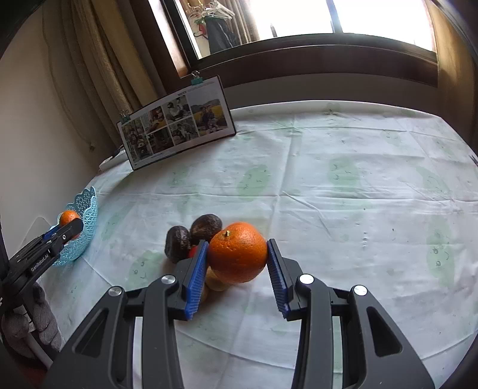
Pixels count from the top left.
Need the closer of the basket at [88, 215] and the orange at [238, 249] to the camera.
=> orange
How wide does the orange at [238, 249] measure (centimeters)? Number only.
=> 3.7
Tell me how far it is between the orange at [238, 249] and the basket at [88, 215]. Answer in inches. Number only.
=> 11.8
